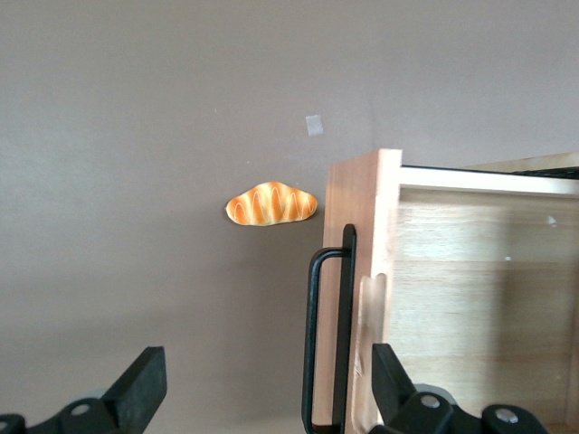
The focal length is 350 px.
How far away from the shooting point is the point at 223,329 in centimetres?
54.5

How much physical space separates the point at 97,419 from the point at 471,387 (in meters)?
0.40

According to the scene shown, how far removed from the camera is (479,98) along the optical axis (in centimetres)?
58.7

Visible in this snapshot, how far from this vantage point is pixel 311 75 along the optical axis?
1.773ft

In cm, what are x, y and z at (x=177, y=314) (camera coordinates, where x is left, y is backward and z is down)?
(17.4, -53.3, 14.0)

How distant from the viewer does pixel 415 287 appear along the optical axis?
36.4cm

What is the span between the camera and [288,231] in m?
0.55

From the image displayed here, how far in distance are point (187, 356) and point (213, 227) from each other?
0.670 ft

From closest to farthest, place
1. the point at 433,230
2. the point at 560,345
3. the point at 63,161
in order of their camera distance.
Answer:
1. the point at 433,230
2. the point at 560,345
3. the point at 63,161

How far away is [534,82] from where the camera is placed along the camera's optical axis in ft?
1.97

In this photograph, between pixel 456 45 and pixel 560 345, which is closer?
pixel 560 345

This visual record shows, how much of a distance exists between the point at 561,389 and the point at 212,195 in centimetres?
50.5

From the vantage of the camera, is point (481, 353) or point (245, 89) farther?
point (245, 89)

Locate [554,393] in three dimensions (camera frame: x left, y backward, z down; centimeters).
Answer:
(-30.0, -40.1, 19.7)

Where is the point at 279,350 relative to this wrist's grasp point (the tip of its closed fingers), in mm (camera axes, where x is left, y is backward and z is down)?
(9, -397, 153)

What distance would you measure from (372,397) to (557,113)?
24.55 inches

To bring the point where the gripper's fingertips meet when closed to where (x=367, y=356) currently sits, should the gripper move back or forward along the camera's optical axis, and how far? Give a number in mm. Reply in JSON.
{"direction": "forward", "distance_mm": 104}

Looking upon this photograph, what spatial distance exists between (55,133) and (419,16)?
580 mm

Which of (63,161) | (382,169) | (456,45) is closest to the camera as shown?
(382,169)

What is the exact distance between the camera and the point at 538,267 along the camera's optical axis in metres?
0.39

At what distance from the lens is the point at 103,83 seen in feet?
1.62

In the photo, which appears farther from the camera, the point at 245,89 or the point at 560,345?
the point at 245,89

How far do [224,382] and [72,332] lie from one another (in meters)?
0.24

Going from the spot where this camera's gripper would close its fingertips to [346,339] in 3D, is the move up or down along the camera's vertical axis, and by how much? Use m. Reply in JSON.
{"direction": "down", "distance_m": 0.044}

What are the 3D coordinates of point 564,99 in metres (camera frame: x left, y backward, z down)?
(-0.478, -0.613, -0.216)

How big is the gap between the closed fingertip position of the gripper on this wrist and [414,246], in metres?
0.24

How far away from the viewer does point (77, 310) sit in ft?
1.67
